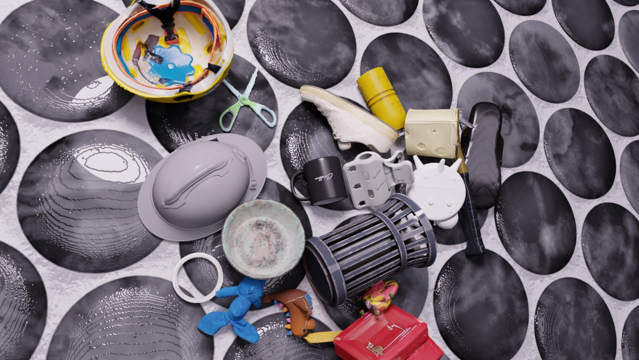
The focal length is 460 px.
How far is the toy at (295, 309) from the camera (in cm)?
89.6
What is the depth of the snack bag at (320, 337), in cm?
91.3
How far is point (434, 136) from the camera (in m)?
1.008
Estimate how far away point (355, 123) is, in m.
0.978
